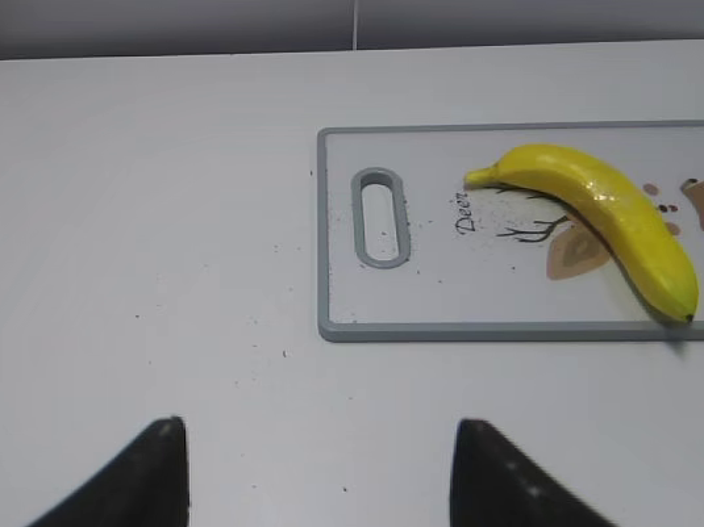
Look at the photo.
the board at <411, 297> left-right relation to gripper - Right.
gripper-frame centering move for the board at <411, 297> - 7 cm to the right and 8 cm down.
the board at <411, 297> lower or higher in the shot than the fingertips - Higher.
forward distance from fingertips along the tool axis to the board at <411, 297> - 31 cm.
